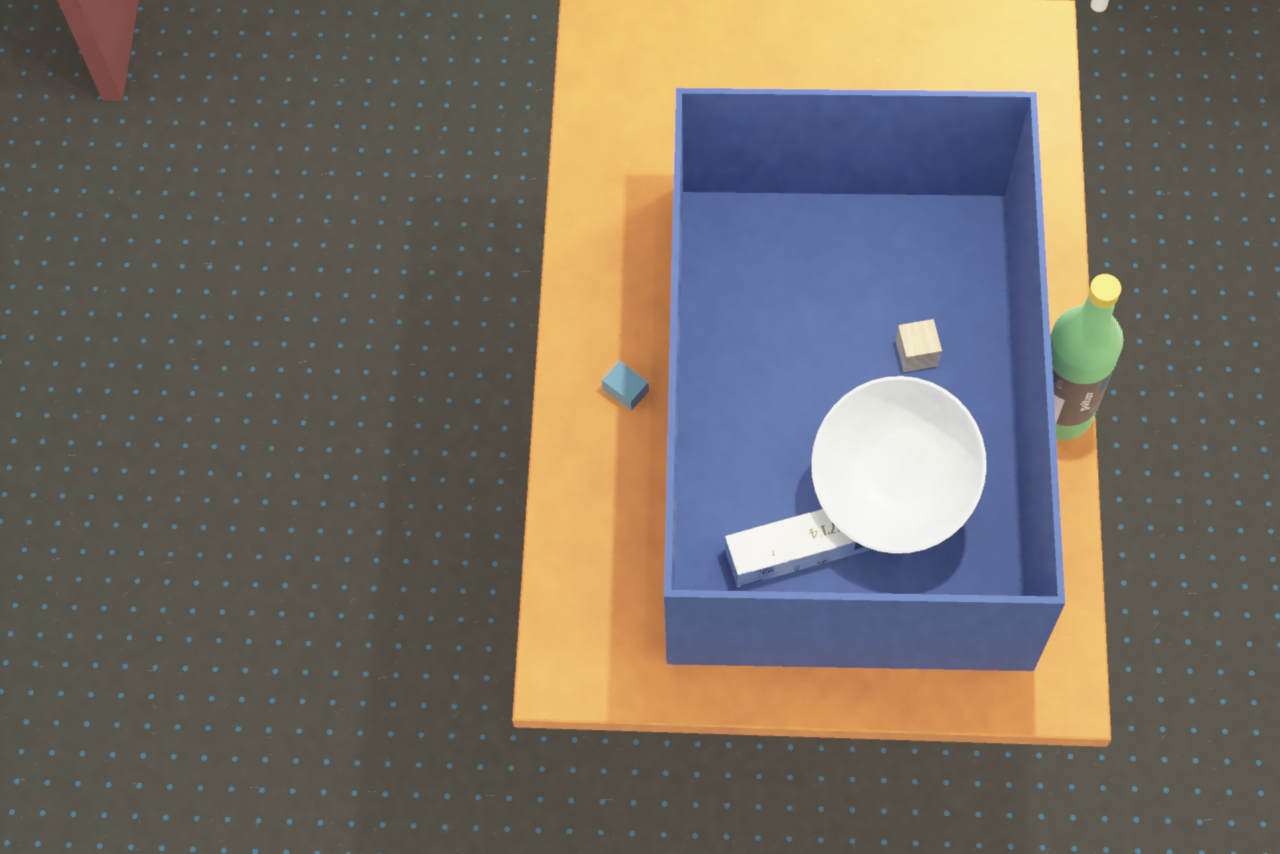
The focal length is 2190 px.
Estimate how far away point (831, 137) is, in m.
2.51
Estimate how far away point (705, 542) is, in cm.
244.7
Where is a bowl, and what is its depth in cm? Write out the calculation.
Pixel: (898, 464)
Edge pixels: (899, 377), (899, 552)
Span in pixels = 552 − 377 = 175 px
Actual span ≈ 19.0 cm
Distance from the camera = focal length × actual span ÷ span in pixels = 2190 × 19.0 ÷ 175 = 237.8 cm
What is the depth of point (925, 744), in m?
3.27
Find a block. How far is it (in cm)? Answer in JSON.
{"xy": [918, 345], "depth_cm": 249.6}
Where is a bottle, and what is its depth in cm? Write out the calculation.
Pixel: (1084, 357)
Edge pixels: (1052, 357), (1118, 357)
Span in pixels = 1118 − 1052 = 66 px
Actual span ≈ 6.9 cm
Distance from the camera = focal length × actual span ÷ span in pixels = 2190 × 6.9 ÷ 66 = 229.0 cm
